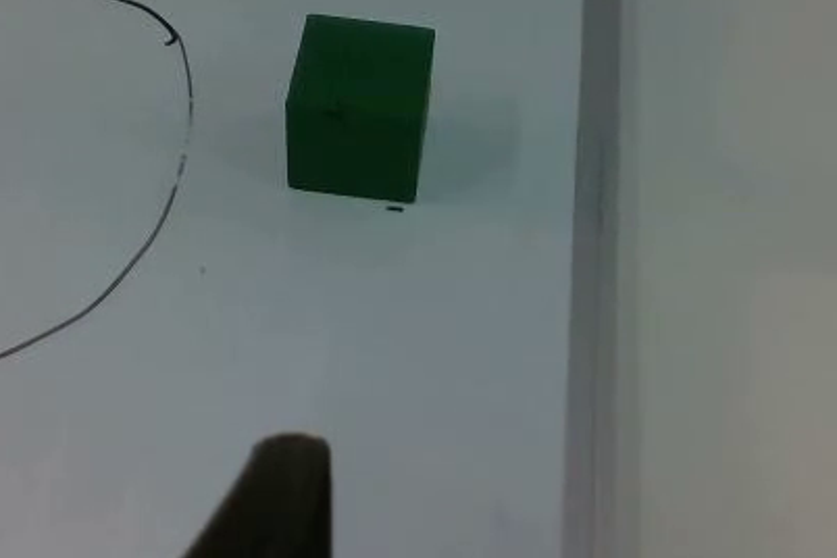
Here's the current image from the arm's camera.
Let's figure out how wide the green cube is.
That'd be about 0.049 m.
